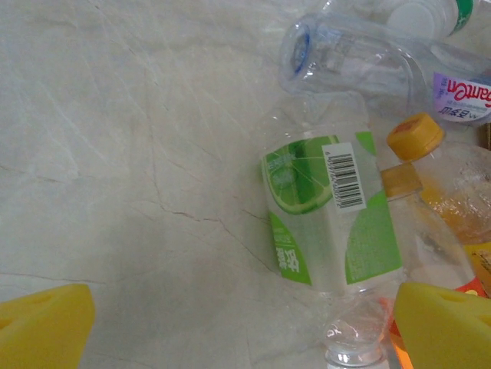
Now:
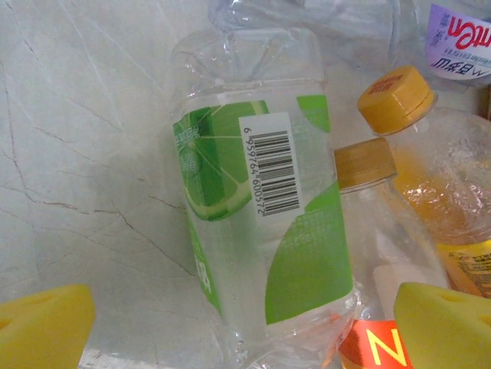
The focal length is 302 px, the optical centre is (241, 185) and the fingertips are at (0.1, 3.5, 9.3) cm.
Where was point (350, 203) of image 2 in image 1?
[393, 207]
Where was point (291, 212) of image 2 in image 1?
[357, 206]
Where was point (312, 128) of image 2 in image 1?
[366, 153]
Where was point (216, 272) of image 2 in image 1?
[307, 251]
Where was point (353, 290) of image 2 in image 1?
[402, 267]
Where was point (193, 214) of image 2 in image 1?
[285, 214]
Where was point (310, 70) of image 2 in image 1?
[360, 116]
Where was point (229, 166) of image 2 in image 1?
[317, 176]
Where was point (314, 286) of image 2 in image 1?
[376, 259]
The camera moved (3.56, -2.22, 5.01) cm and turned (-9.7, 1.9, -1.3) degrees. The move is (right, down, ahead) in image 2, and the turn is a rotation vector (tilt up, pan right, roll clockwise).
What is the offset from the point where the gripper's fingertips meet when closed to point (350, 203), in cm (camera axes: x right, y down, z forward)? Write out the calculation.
Match in image 1: (393, 207)
Lens distortion: small
With the camera's turn undone = (393, 207) rotated by (9.7, -1.9, 1.3) degrees = (381, 159)
Parallax in y = 159 − 203 = -44 px
Pixels from centre = 159 − 185 = -26 px
Depth = (focal length × move down − pixels from centre × move ahead) ÷ parallax = (302 × (-2.22) − (-26) × 5.01) ÷ (-44) = (-670.44 − (-130.26)) ÷ (-44) = -540.18 ÷ (-44) = 12.3 cm
Right of the camera = (x − centre x) × depth ÷ focal length = (350 − 241) × 12.3 ÷ 302 = 4.4 cm
Down from the camera = (y − centre y) × depth ÷ focal length = (203 − 185) × 12.3 ÷ 302 = 0.7 cm
From the fingertips = (right, down, depth) − fingertips = (4.4, 0.7, 12.3) − (0.1, 3.5, 9.3) = (4.3, -2.8, 3.0) cm
Between the fingers? no
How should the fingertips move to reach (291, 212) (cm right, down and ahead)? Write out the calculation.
Match in image 1: (357, 206)
Lens distortion: small
With the camera's turn undone = (357, 206) rotated by (9.7, -1.9, 1.3) degrees = (346, 157)
Parallax in x = 346 − 291 = 55 px
Pixels from centre = 346 − 241 = 105 px
Depth = (focal length × move right − pixels from centre × move ahead) ÷ parallax = (302 × 3.56 − 105 × 5.01) ÷ 55 = (1075.12 − 526.05) ÷ 55 = 549.07 ÷ 55 = 10.0 cm
Right of the camera = (x − centre x) × depth ÷ focal length = (291 − 241) × 10.0 ÷ 302 = 1.7 cm
Down from the camera = (y − centre y) × depth ÷ focal length = (212 − 185) × 10.0 ÷ 302 = 0.9 cm
From the fingertips = (right, down, depth) − fingertips = (1.7, 0.9, 10.0) − (0.1, 3.5, 9.3) = (1.6, -2.6, 0.7) cm
Between the fingers? no
